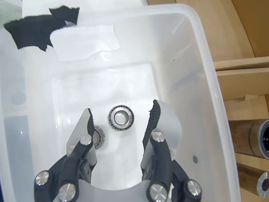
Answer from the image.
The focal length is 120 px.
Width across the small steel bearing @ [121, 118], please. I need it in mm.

37 mm

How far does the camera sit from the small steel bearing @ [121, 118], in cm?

19 cm

